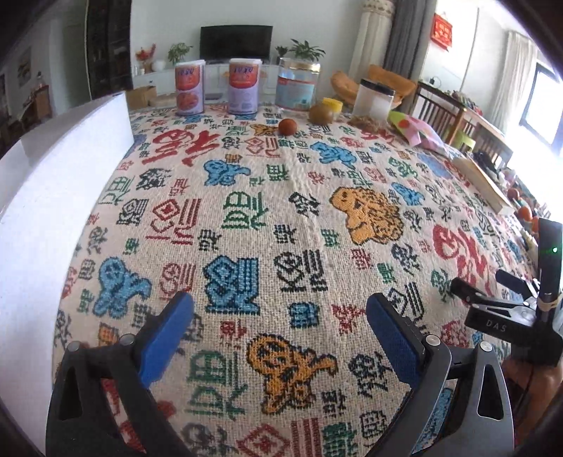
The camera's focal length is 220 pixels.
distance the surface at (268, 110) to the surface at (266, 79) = 229 cm.
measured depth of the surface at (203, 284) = 16 cm.
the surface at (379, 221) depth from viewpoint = 23 cm.
